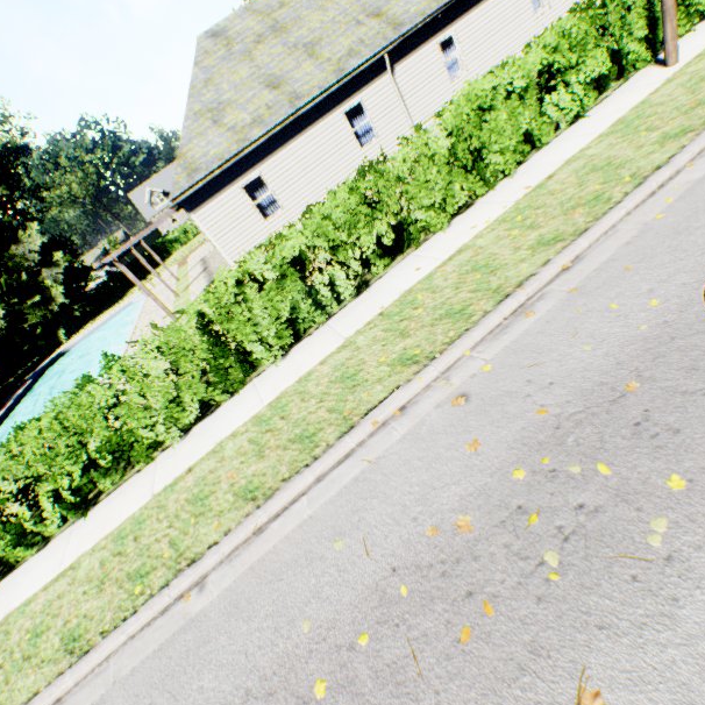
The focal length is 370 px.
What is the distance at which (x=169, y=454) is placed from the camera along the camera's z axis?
266 inches

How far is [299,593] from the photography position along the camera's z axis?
3.47 metres

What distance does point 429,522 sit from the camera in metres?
3.29

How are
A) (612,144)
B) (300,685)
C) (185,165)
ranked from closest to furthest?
(300,685)
(612,144)
(185,165)

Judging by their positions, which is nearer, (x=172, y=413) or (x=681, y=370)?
(x=681, y=370)

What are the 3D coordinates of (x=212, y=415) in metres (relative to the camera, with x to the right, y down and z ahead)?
(-2.61, 1.19, 6.96)

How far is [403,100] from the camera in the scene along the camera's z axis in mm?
15540

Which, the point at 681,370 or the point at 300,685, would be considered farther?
the point at 681,370

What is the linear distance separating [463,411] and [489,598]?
1.80m

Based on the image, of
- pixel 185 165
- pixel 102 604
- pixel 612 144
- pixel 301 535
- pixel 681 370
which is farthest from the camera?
pixel 185 165

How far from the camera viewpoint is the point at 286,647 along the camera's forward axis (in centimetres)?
316

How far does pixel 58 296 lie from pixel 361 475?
36854 mm

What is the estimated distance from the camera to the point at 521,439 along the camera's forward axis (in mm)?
3411

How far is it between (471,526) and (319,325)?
16.5 feet

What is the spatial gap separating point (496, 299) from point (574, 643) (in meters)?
3.74

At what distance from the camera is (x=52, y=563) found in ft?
20.0

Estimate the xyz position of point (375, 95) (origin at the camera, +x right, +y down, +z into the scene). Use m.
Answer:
(0.92, -10.26, 15.06)

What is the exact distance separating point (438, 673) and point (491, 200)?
745 cm

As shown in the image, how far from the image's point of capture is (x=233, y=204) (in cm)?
1439

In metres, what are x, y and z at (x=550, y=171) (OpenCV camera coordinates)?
(3.70, -3.36, 6.92)

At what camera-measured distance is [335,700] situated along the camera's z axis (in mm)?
2678

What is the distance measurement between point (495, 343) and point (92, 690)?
5.85 metres

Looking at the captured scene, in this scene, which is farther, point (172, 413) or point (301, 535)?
point (172, 413)
